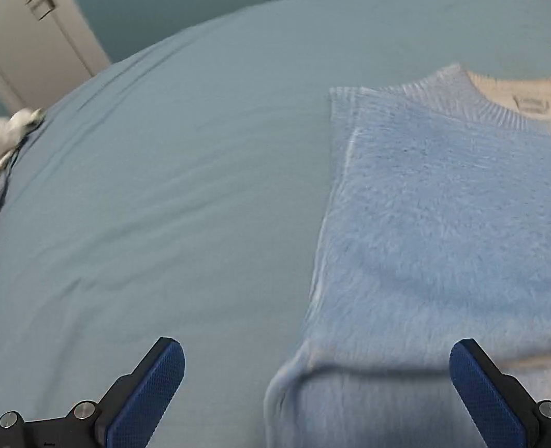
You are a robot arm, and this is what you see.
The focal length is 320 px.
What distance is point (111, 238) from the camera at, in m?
0.337 m.
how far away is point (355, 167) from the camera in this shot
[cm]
27.5 cm.
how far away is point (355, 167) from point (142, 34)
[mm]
1685 mm.
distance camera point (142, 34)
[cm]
139.2 cm.
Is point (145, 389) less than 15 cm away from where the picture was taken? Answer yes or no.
Yes.
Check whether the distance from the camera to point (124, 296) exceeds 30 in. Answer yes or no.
No.
